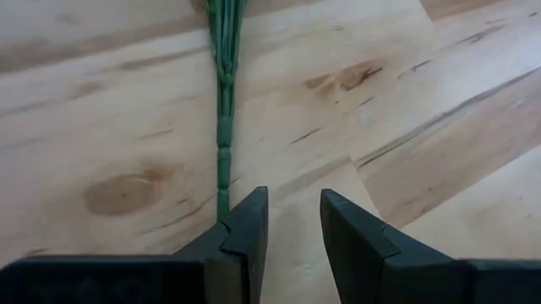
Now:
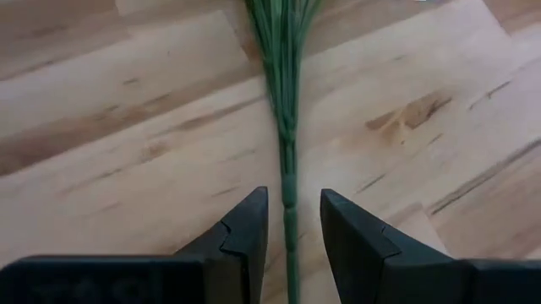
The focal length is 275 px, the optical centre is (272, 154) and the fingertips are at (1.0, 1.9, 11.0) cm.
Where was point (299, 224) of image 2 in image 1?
[233, 167]
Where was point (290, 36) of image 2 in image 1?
out of view
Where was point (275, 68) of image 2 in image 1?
[217, 15]
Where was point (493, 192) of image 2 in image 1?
[414, 150]
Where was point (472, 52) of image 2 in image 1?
[401, 31]
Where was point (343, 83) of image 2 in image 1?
[285, 43]
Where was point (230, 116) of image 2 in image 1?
[171, 63]
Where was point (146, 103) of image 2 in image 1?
[82, 41]
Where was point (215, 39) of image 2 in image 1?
out of view
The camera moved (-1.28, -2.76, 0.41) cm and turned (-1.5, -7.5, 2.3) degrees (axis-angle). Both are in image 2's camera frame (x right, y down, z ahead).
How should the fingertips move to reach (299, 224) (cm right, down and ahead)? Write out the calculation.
Same point in image 1: (233, 167)
Lens distortion: small
Without the rotation = (233, 167) rotated by (1.5, 7.5, -2.3) degrees = (270, 161)
Parallax in y = 161 − 224 = -63 px
Pixels from centre = 161 − 154 = 7 px
Depth = (focal length × move down − pixels from centre × move ahead) ÷ parallax = (275 × (-2.76) − 7 × 0.41) ÷ (-63) = (-759 − 2.87) ÷ (-63) = -761.87 ÷ (-63) = 12.1 cm
Right of the camera = (x − centre x) × depth ÷ focal length = (299 − 272) × 12.1 ÷ 275 = 1.2 cm
Down from the camera = (y − centre y) × depth ÷ focal length = (224 − 154) × 12.1 ÷ 275 = 3.1 cm
From the fingertips = (right, down, depth) − fingertips = (1.2, 3.1, 12.1) − (1.0, 1.9, 11.0) = (0.2, 1.2, 1.1) cm
Between the fingers? maybe
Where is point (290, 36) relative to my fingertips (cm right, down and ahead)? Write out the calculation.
Same point in image 1: out of view, so can't triangulate
Depth by eye ≈ 13.5 cm
Right of the camera = (x − centre x) × depth ÷ focal length = (290 − 272) × 13.5 ÷ 275 = 0.9 cm
Down from the camera = (y − centre y) × depth ÷ focal length = (36 − 154) × 13.5 ÷ 275 = -5.8 cm
From the fingertips = (right, down, depth) − fingertips = (0.9, -5.8, 13.5) − (1.0, 1.9, 11.0) = (-0.1, -7.7, 2.5) cm
Between the fingers? no
